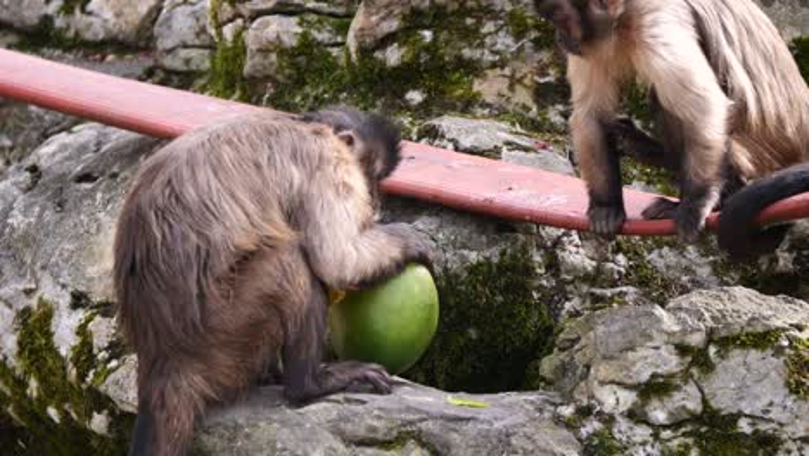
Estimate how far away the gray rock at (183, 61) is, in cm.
1535.1
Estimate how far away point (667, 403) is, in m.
7.758
